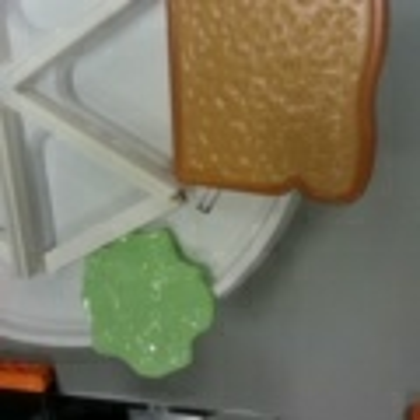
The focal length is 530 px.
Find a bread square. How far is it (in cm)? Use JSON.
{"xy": [274, 92], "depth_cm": 19.9}
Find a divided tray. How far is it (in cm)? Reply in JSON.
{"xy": [54, 316], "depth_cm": 28.4}
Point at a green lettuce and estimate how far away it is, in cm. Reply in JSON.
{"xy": [148, 302], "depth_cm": 25.9}
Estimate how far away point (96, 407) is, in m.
0.44
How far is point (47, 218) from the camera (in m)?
0.26
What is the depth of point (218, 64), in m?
0.20
